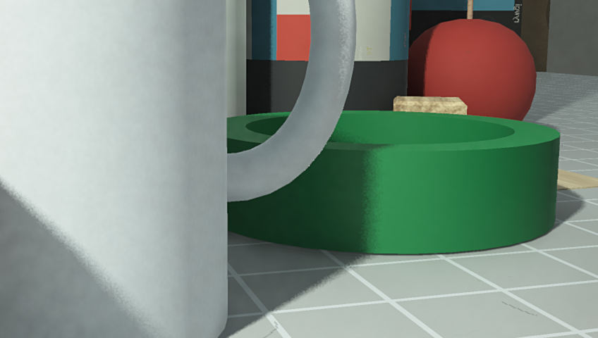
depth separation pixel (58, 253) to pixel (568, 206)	0.136 metres
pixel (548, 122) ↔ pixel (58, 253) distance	0.421 metres
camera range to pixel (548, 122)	0.489 metres
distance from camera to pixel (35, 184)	0.108 metres
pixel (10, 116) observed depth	0.106 metres
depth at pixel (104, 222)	0.114 metres
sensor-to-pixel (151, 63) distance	0.116 metres
